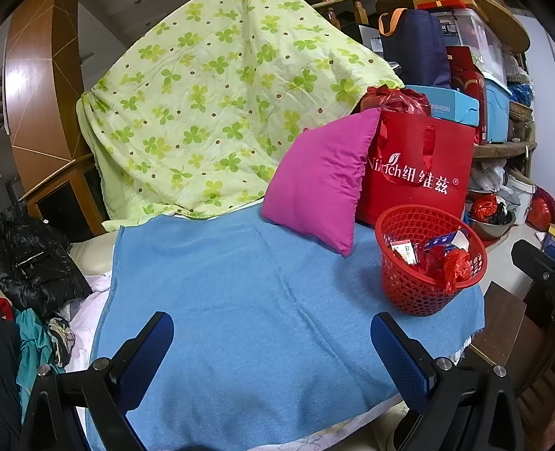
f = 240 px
Can you estimate how far pixel (x=467, y=314) is from pixel (x=254, y=83)? (Unit: centimeters) No need to be exact. Return JSON.
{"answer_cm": 114}

Say the depth of pixel (x=296, y=217). (Unit: centimeters) No need to be exact. Return JSON.
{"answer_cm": 64}

How far off is the green clover quilt at (x=213, y=110) from whoever took this picture? (Unit: centimeters) No need to be exact. Return JSON.
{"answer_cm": 102}

Is it more than 75cm from the camera to the magenta pillow? Return JSON.
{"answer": false}

